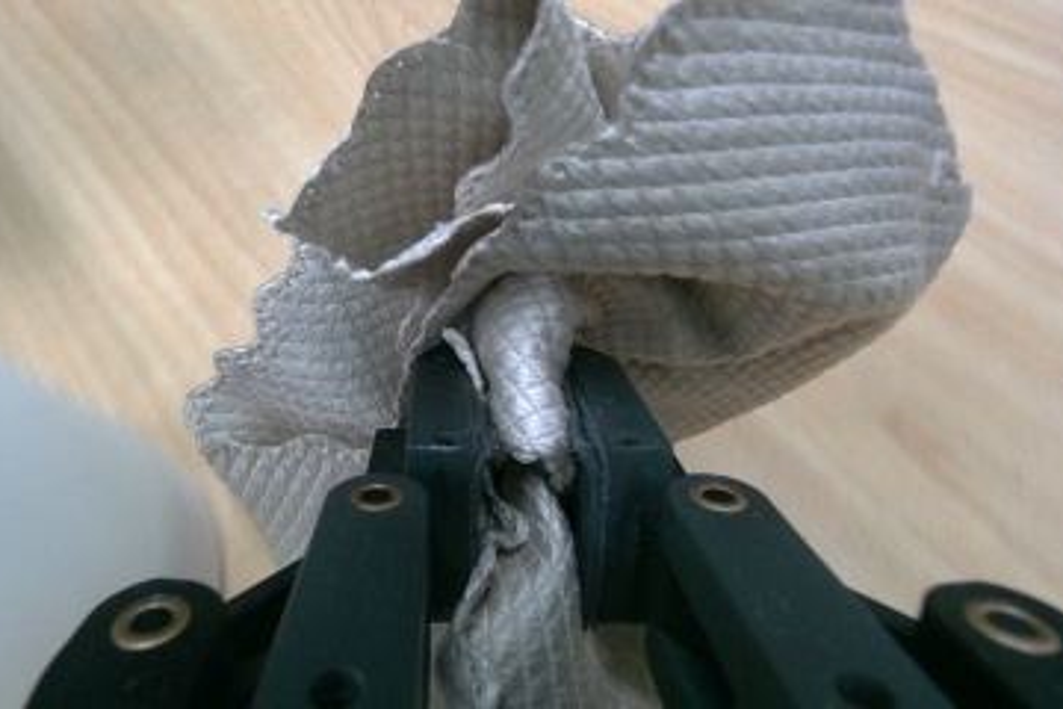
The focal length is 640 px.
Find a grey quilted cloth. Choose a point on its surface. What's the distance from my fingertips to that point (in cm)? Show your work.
Where the fingertips would meet: pixel (507, 391), depth ≈ 11.2 cm
Grey quilted cloth: pixel (671, 196), depth ≈ 7.5 cm
Forward = object depth − fingertip depth = 7.5 − 11.2 = -3.7 cm
Right of the fingertips ≈ 1.6 cm
Down from the fingertips ≈ -2.5 cm
Straight-line distance = √(forward² + right² + down²) = √((-3.7)² + 1.6² + (-2.5)²) = 4.7 cm
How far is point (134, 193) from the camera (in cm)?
22.1
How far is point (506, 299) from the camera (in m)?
0.09
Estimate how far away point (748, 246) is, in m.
0.07
